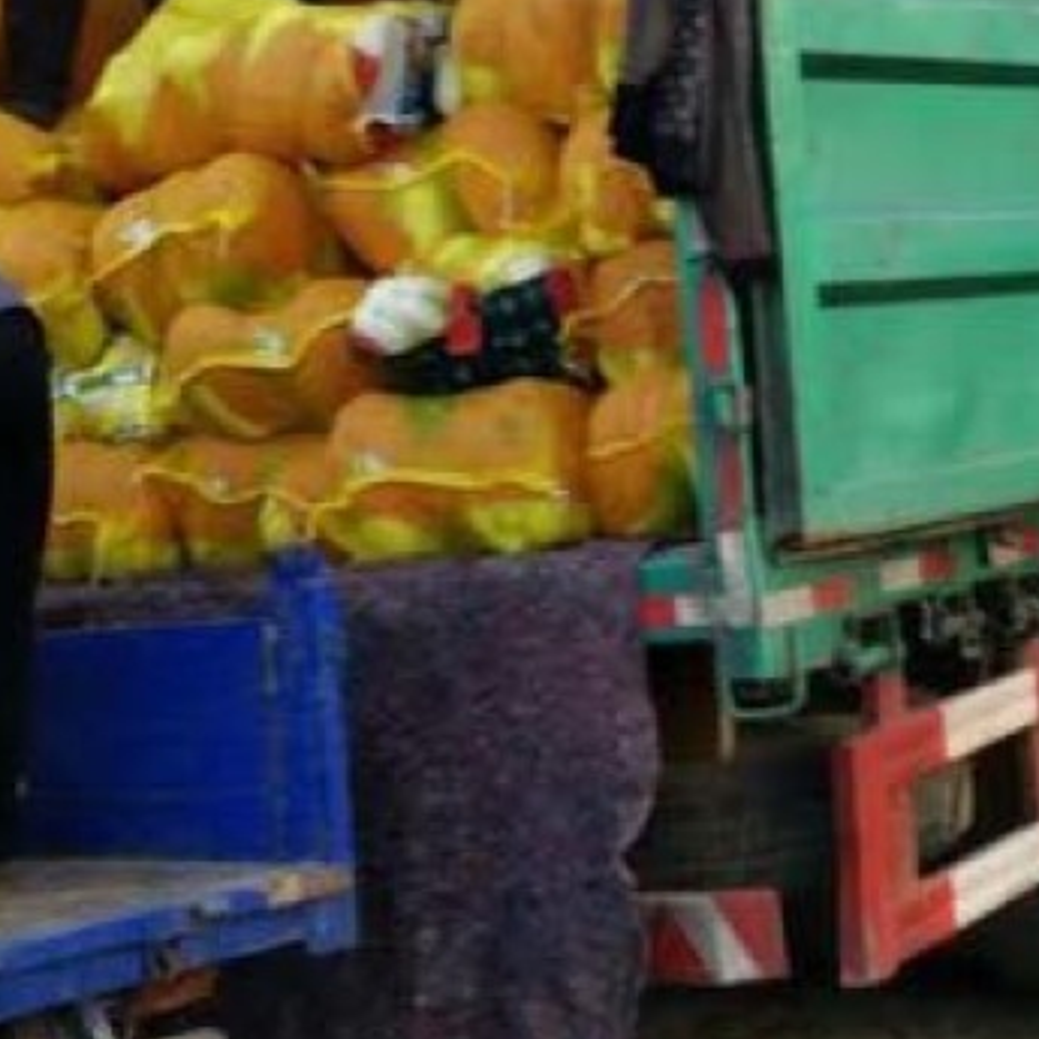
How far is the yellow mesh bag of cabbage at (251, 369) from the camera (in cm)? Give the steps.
Opposite edges: (158, 365), (366, 365)
Real size ≈ 35.5 cm
Size in the image = 366 - 158 = 208 px
Focal length ≈ 2440 px
Depth = focal length * real size / size in the image = 2440 * 35.5 / 208 = 416.4 cm
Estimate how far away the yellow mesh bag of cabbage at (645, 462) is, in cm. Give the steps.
Opposite edges: (641, 361), (640, 542)
Real size ≈ 27.9 cm
Size in the image = sqrt((641 - 640)^2 + (542 - 361)^2) = 181 px
Depth = focal length * real size / size in the image = 2440 * 27.9 / 181 = 376.1 cm
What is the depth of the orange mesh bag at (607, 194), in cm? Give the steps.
Opposite edges: (601, 114), (601, 258)
Real size ≈ 23.0 cm
Size in the image = 258 - 114 = 144 px
Depth = focal length * real size / size in the image = 2440 * 23.0 / 144 = 389.7 cm
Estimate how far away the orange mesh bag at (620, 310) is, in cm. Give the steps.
Opposite edges: (666, 240), (597, 380)
Real size ≈ 24.6 cm
Size in the image = sqrt((666 - 597)^2 + (380 - 240)^2) = 156 px
Depth = focal length * real size / size in the image = 2440 * 24.6 / 156 = 384.8 cm
